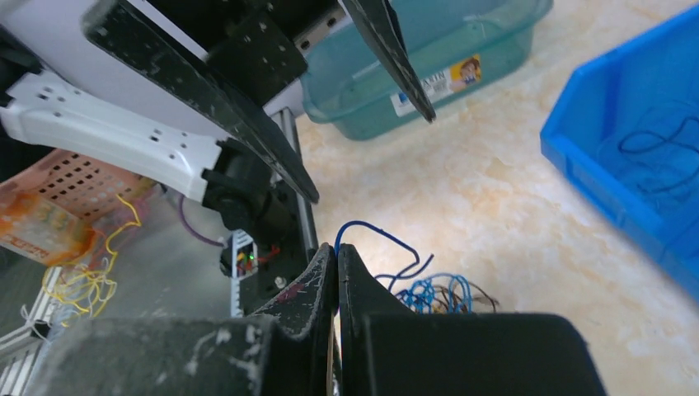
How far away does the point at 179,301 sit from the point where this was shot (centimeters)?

Roughly 51.6 cm from the viewpoint.

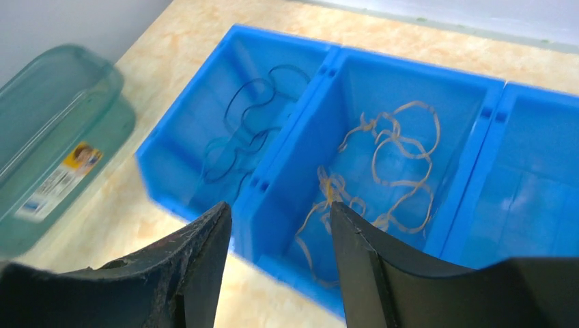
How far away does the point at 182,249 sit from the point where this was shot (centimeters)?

Roughly 8.5 cm from the viewpoint.

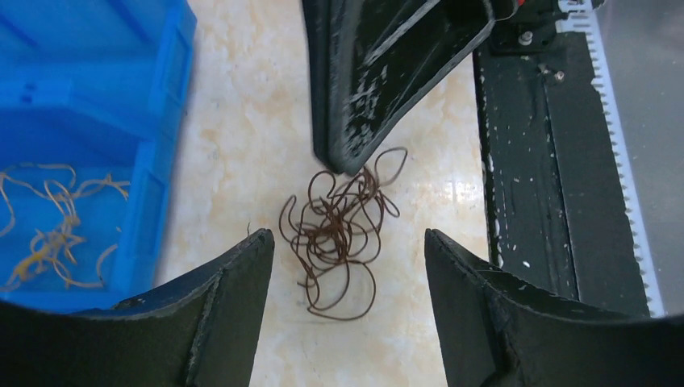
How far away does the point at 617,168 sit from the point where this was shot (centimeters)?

Roughly 32.1 cm from the viewpoint.

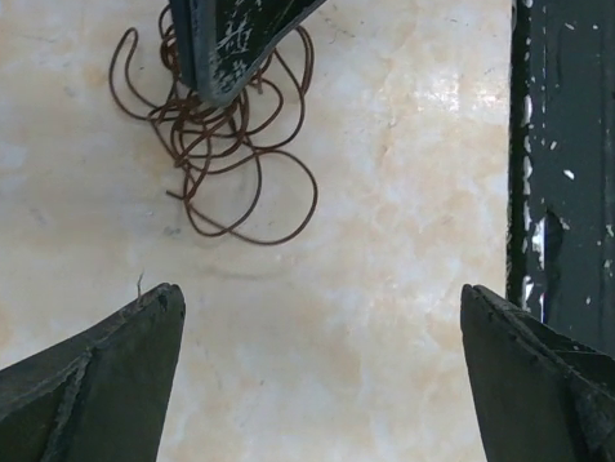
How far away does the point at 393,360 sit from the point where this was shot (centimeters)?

Roughly 27.1 cm from the viewpoint.

